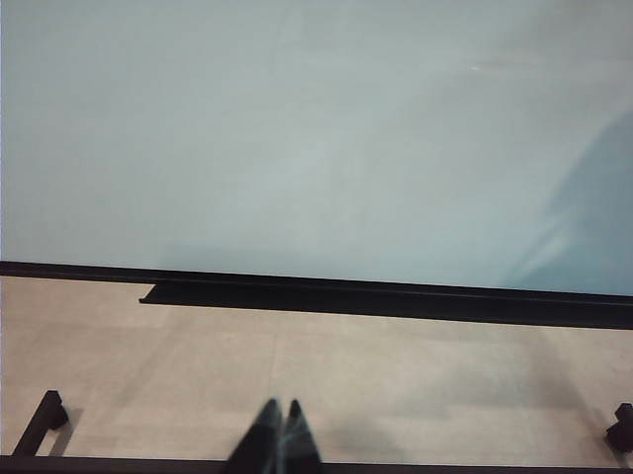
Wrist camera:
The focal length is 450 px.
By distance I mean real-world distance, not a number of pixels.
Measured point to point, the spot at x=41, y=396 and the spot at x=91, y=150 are 31.0 cm apart.
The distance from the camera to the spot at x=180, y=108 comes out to 56.7 cm.
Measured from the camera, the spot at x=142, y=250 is 68.4 cm away.
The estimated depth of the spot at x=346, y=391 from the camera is 53.8 cm.
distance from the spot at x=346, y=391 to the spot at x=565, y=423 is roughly 25.4 cm
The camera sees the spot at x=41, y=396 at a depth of 51.7 cm.
